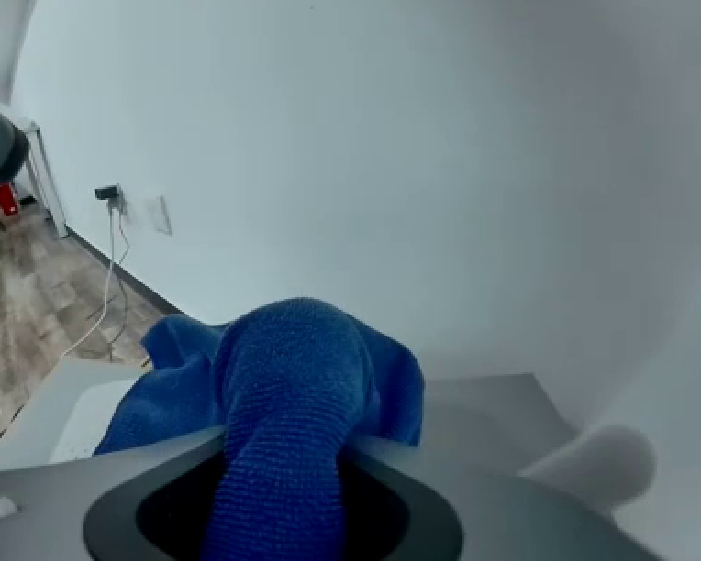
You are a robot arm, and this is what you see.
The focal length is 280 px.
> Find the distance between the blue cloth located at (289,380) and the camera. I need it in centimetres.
Somewhere near 8.2 centimetres.
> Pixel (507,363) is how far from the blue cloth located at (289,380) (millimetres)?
The distance is about 312 millimetres.
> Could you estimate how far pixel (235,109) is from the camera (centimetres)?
33.1 centimetres or so.
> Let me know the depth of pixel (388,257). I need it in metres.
0.328 metres or so.
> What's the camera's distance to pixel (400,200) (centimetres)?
29.4 centimetres.
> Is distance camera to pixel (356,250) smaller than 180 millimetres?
no
